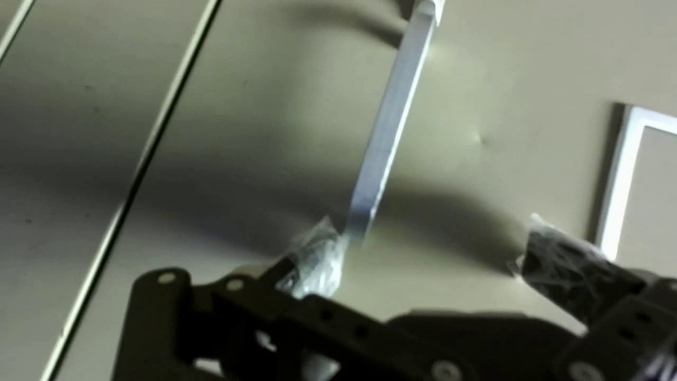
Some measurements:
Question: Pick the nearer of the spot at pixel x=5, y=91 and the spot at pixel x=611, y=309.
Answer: the spot at pixel x=611, y=309

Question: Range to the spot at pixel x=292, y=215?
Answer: 158 millimeters

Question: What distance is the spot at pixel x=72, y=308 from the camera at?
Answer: 153 millimeters

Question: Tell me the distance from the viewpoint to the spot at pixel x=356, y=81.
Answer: 168 millimeters

